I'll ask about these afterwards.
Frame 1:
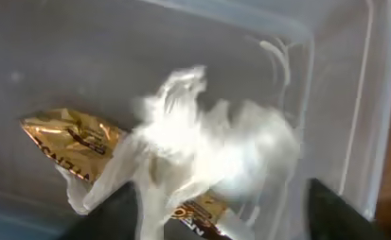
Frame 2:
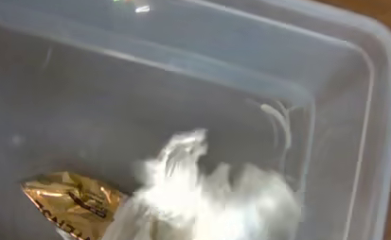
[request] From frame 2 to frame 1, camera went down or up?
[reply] down
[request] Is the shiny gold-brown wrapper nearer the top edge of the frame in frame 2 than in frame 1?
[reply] no
